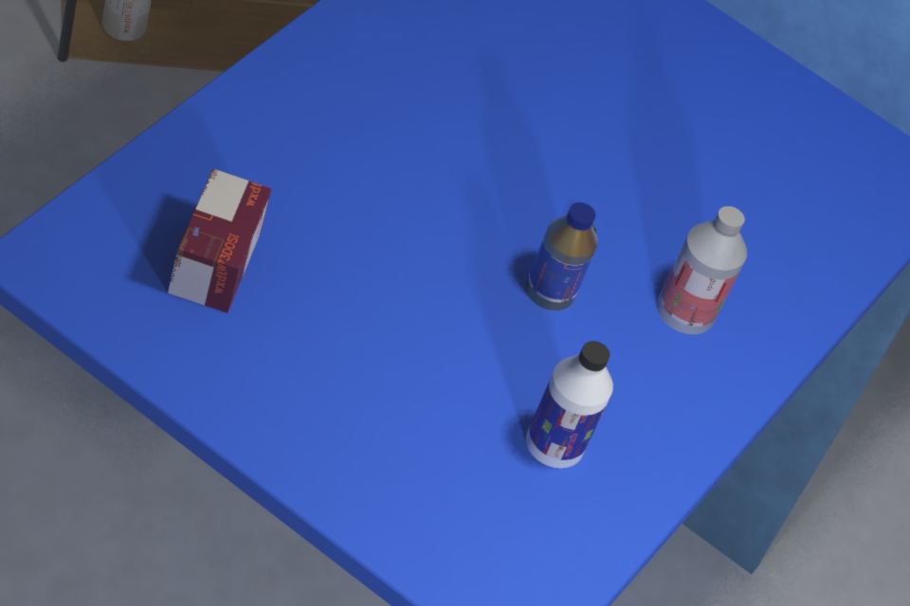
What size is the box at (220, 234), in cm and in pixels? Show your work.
Physical span ~ 14.5 cm
Endpoints: (194, 301), (243, 179)
Span in pixels = sqrt((243 - 194)**2 + (301 - 179)**2) = 131 px
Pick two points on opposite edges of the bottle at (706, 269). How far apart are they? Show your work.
Physical span ~ 6.8 cm
Endpoints: (677, 255), (732, 282)
Span in pixels = sqrt((732 - 677)**2 + (282 - 255)**2) = 61 px
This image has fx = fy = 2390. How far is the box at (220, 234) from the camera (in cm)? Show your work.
Depth = focal length * physical span / span in pixels = 2390 * 14.5 / 131 = 264.5 cm
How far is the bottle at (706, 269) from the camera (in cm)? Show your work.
Depth = focal length * physical span / span in pixels = 2390 * 6.8 / 61 = 266.4 cm
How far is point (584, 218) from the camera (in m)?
2.605
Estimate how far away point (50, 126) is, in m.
3.917
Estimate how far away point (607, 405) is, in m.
2.623
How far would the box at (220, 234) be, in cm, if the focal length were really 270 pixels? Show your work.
Depth = focal length * physical span / span in pixels = 270 * 14.5 / 131 = 29.9 cm
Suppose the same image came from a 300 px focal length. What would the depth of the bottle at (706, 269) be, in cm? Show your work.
Depth = focal length * physical span / span in pixels = 300 * 6.8 / 61 = 33.4 cm
